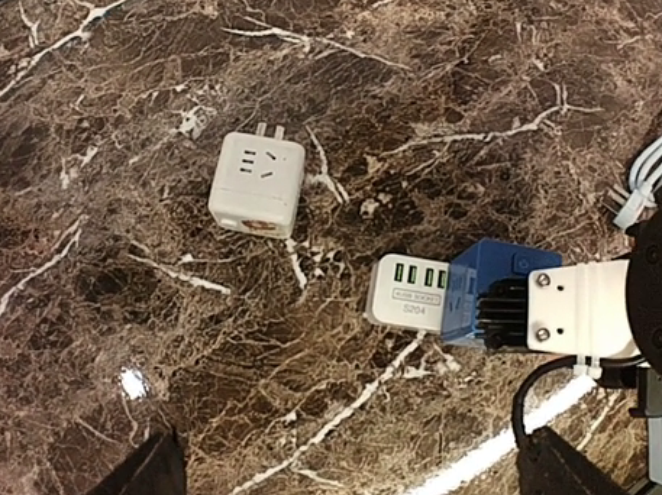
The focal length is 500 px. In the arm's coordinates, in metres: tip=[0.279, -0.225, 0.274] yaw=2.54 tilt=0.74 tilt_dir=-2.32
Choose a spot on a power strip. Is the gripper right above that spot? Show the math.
Power strip: at (406, 298)
Going straight down, the gripper lands at: (309, 387)
Error right in the image ≈ 0.066 m
Error up in the image ≈ 0.061 m
Image right, in the arm's axes = (cos(yaw), sin(yaw)) = (cos(2.54), sin(2.54)) = (-0.824, 0.566)
Image up, in the arm's axes = (-sin(yaw), cos(yaw)) = (-0.566, -0.824)
Move = error right × image right + error up × image up = 0.066 × (-0.824, 0.566) + 0.061 × (-0.566, -0.824) = (-0.089, -0.013) m
Target = tip + move = (0.279, -0.225) + (-0.089, -0.013) = (0.190, -0.238) m
Length of the move = √((-0.089)² + (-0.013)²) = 0.090 m
Lined up (within 0.02 m)? 0.090 ≥ 0.02, so no
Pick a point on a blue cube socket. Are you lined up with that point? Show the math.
Blue cube socket: at (490, 261)
Going straight down, the gripper lands at: (309, 387)
Error right in the image ≈ 0.105 m
Error up in the image ≈ 0.075 m
Image right, in the arm's axes = (cos(yaw), sin(yaw)) = (cos(2.54), sin(2.54)) = (-0.824, 0.566)
Image up, in the arm's axes = (-sin(yaw), cos(yaw)) = (-0.566, -0.824)
Move = error right × image right + error up × image up = 0.105 × (-0.824, 0.566) + 0.075 × (-0.566, -0.824) = (-0.129, -0.002) m
Target = tip + move = (0.279, -0.225) + (-0.129, -0.002) = (0.150, -0.227) m
Length of the move = √((-0.129)² + (-0.002)²) = 0.129 m
Lined up (within 0.02 m)? 0.129 ≥ 0.02, so no
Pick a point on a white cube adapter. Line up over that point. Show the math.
White cube adapter: at (261, 168)
Going straight down, the gripper lands at: (309, 387)
Error right in the image ≈ -0.034 m
Error up in the image ≈ 0.144 m
Image right, in the arm's axes = (cos(yaw), sin(yaw)) = (cos(2.54), sin(2.54)) = (-0.824, 0.566)
Image up, in the arm's axes = (-sin(yaw), cos(yaw)) = (-0.566, -0.824)
Move = error right × image right + error up × image up = -0.034 × (-0.824, 0.566) + 0.144 × (-0.566, -0.824) = (-0.053, -0.138) m
Target = tip + move = (0.279, -0.225) + (-0.053, -0.138) = (0.226, -0.363) m
Length of the move = √((-0.053)² + (-0.138)²) = 0.148 m
Lined up already (within 0.02 m)? 0.148 ≥ 0.02, so no
